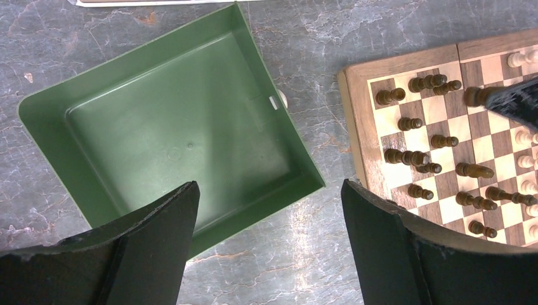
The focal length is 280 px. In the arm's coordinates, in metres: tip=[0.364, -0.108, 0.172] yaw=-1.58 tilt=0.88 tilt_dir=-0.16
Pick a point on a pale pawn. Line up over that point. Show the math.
Pale pawn: pixel (518, 58)
Where the gripper would land: (245, 168)
Offset right in the image: about 0.321 m
Offset up in the image: about 0.130 m
Image right, in the arm's axes = (cos(yaw), sin(yaw)) = (cos(-1.58), sin(-1.58)) = (-0.009, -1.000)
Image up, in the arm's axes = (-sin(yaw), cos(yaw)) = (1.000, -0.009)
Move = offset right * image right + offset up * image up = 0.321 * (-0.009, -1.000) + 0.130 * (1.000, -0.009) = (0.127, -0.322) m
Target = tip + move = (0.364, -0.108) + (0.127, -0.322) = (0.491, -0.430) m
Length of the move = sqrt(0.127^2 + (-0.322)^2) = 0.346 m
Lined up already (within 0.02 m)? 0.346 >= 0.02, so no
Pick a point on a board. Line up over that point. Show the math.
Board: pixel (471, 61)
Where the gripper would land: (245, 168)
Offset right in the image: about 0.265 m
Offset up in the image: about 0.125 m
Image right, in the arm's axes = (cos(yaw), sin(yaw)) = (cos(-1.58), sin(-1.58)) = (-0.009, -1.000)
Image up, in the arm's axes = (-sin(yaw), cos(yaw)) = (1.000, -0.009)
Move = offset right * image right + offset up * image up = 0.265 * (-0.009, -1.000) + 0.125 * (1.000, -0.009) = (0.123, -0.266) m
Target = tip + move = (0.364, -0.108) + (0.123, -0.266) = (0.487, -0.374) m
Length of the move = sqrt(0.123^2 + (-0.266)^2) = 0.293 m
Lined up already (within 0.02 m)? 0.293 >= 0.02, so no
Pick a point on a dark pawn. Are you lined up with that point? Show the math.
Dark pawn: pixel (417, 192)
Where the gripper would land: (245, 168)
Offset right in the image: about 0.191 m
Offset up in the image: about -0.027 m
Image right, in the arm's axes = (cos(yaw), sin(yaw)) = (cos(-1.58), sin(-1.58)) = (-0.009, -1.000)
Image up, in the arm's axes = (-sin(yaw), cos(yaw)) = (1.000, -0.009)
Move = offset right * image right + offset up * image up = 0.191 * (-0.009, -1.000) + (-0.027) * (1.000, -0.009) = (-0.029, -0.191) m
Target = tip + move = (0.364, -0.108) + (-0.029, -0.191) = (0.335, -0.299) m
Length of the move = sqrt((-0.029)^2 + (-0.191)^2) = 0.193 m
Lined up (within 0.02 m)? 0.193 >= 0.02, so no
